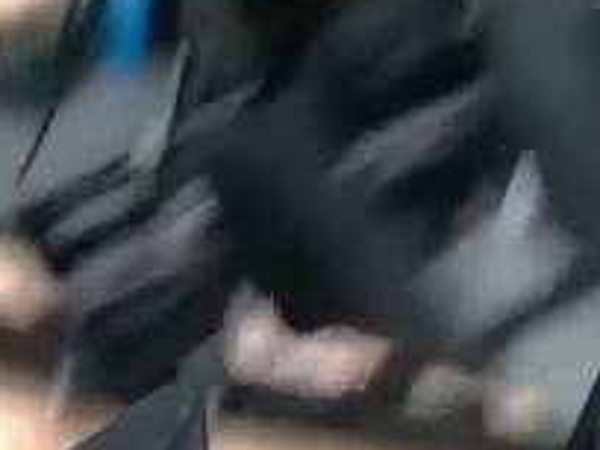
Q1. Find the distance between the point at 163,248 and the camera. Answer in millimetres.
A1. 226

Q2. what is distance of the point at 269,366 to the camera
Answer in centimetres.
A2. 77.0

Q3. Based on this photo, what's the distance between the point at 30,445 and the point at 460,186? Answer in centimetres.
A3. 52.1

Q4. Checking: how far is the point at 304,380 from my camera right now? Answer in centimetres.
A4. 76.1

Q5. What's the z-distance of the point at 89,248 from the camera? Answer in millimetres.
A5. 226

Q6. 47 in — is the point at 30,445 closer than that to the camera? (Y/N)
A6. Y.

